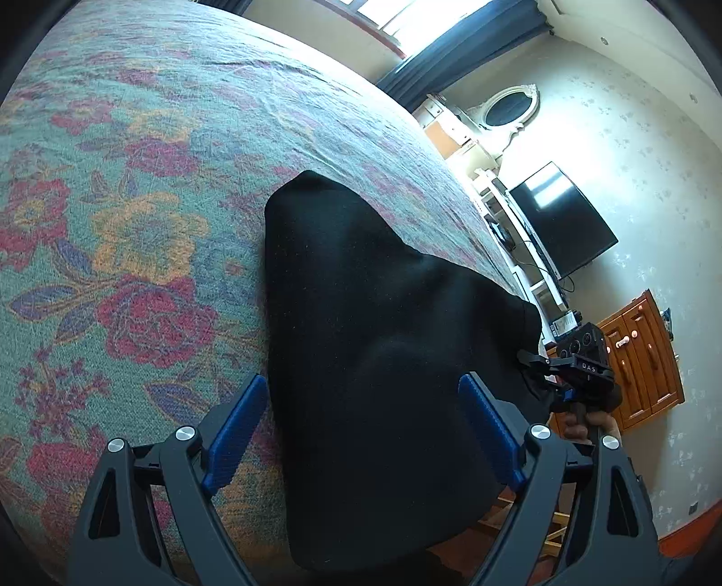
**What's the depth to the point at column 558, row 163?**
1.66 m

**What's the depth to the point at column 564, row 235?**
1.44 m

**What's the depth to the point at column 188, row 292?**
0.13 m

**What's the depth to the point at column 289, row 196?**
0.18 m

